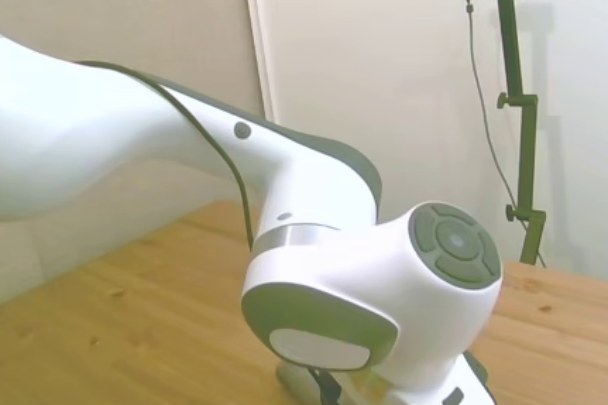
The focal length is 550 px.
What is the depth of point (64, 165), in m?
0.325
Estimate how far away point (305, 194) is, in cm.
41.7
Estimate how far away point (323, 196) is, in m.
0.414
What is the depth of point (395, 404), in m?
0.430
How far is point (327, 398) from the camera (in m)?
0.588
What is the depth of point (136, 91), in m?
0.381
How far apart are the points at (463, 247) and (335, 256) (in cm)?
8.4
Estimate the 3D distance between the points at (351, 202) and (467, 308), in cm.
11.3
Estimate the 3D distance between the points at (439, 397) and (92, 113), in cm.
33.3
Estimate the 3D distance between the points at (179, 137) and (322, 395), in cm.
35.0
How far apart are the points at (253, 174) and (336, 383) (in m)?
0.260
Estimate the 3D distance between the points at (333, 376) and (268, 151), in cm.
26.4
